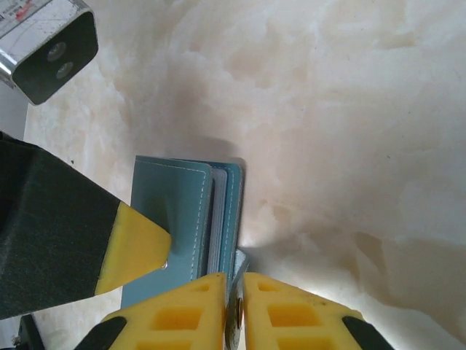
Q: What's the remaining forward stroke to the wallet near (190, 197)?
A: 49 mm
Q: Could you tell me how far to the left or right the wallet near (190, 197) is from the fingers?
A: left 21 mm
